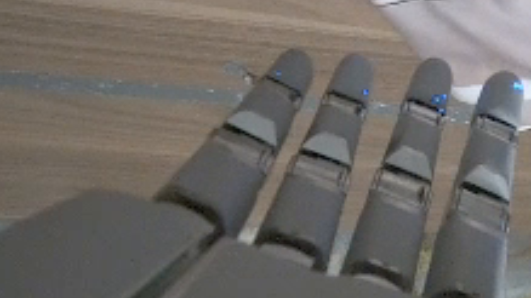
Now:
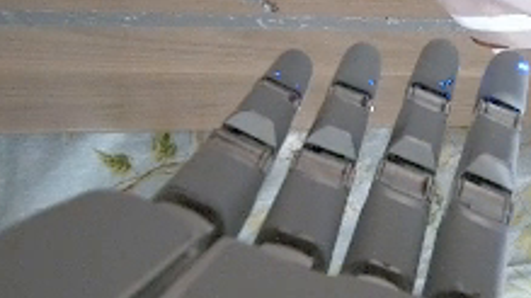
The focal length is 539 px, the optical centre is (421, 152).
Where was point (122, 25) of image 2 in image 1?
[95, 93]
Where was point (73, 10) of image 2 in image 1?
[45, 73]
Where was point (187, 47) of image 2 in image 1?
[163, 123]
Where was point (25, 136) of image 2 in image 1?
out of view
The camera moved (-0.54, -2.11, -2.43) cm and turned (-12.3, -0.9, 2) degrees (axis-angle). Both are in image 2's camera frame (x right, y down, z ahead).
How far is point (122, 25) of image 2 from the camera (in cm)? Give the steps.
In image 1: (95, 93)
Lens distortion: small, but non-square pixels can throw off triangulation
Estimated depth: about 33.8 cm
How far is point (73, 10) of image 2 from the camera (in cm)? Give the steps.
In image 1: (45, 73)
Lens distortion: small, but non-square pixels can throw off triangulation
Estimated depth: about 31.5 cm
